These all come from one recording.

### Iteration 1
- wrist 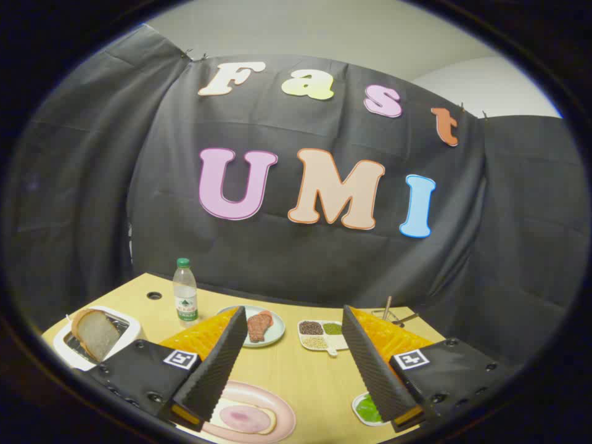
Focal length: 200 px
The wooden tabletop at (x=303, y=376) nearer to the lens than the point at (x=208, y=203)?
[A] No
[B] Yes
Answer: B
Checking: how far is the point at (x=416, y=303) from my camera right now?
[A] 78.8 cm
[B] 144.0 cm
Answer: A

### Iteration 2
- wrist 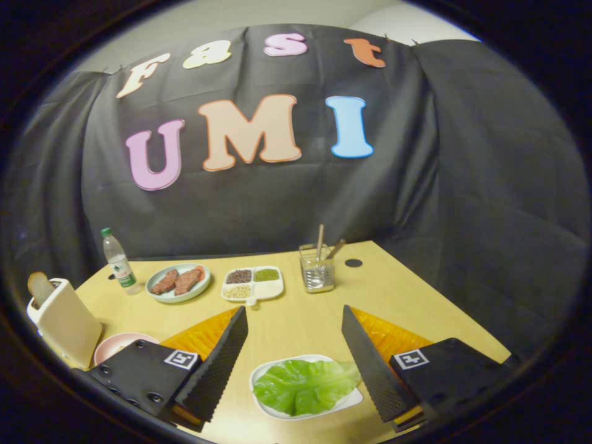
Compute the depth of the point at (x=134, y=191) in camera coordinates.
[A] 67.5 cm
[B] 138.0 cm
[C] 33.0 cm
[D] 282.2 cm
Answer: A

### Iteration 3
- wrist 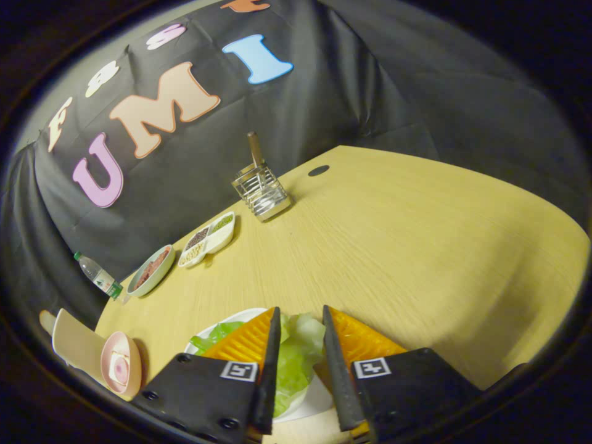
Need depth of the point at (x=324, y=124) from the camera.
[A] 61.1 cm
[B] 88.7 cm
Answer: A
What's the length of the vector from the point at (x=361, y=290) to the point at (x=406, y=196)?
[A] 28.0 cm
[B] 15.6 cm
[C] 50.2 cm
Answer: B
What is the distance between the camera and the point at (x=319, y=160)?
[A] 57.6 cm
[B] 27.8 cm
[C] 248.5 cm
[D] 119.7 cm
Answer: A
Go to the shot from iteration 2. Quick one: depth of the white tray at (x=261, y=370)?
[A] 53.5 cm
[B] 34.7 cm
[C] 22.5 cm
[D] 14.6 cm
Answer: C

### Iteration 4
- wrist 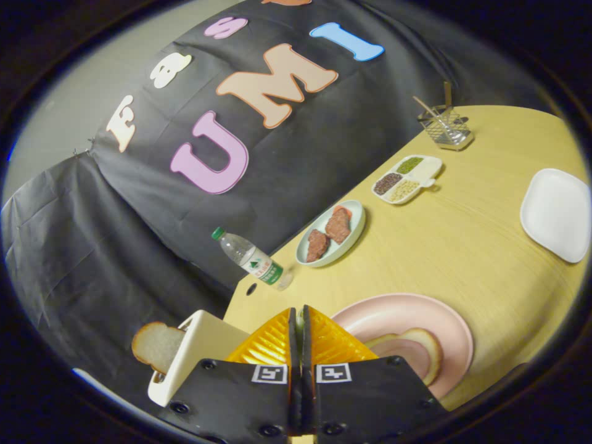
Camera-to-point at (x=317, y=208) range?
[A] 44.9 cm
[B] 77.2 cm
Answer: B
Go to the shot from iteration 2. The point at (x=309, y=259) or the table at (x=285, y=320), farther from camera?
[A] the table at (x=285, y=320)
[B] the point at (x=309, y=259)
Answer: B

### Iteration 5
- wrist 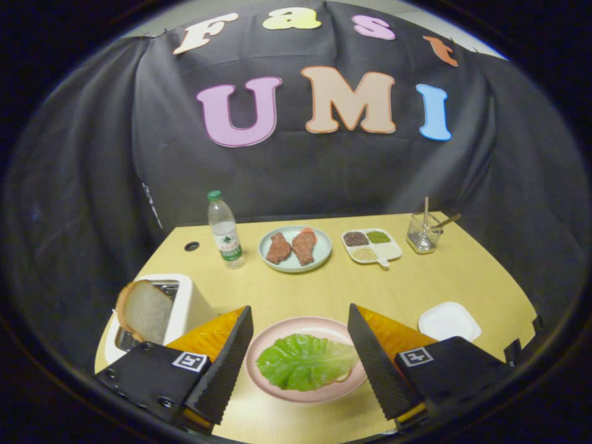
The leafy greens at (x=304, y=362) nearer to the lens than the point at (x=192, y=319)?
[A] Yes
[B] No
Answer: B
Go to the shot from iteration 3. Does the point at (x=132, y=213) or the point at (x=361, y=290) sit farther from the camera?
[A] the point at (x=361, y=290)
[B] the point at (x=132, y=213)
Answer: B
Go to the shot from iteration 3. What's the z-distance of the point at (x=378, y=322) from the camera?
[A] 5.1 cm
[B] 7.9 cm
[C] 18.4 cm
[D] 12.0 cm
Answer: D
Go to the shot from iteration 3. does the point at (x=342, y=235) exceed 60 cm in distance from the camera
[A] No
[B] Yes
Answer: A
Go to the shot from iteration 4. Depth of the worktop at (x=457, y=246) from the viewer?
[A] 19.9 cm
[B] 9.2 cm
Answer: A
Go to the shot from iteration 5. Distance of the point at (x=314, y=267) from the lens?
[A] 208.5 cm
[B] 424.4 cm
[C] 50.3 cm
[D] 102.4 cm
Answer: C
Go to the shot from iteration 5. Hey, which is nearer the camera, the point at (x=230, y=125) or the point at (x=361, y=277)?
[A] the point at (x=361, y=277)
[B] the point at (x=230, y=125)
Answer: A
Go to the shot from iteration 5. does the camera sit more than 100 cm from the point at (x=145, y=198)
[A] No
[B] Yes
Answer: A
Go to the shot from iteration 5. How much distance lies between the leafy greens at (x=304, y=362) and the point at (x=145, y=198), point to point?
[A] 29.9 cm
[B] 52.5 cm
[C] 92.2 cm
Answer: C
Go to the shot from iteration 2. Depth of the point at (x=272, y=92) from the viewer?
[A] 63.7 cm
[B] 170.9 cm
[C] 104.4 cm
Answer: A
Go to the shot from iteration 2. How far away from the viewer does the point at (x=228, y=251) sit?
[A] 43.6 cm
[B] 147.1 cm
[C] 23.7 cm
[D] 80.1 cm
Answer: D
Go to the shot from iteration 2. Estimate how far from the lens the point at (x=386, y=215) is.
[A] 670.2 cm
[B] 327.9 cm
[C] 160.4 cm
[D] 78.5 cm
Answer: D
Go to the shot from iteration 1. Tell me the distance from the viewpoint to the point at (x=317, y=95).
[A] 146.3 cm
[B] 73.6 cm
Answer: B
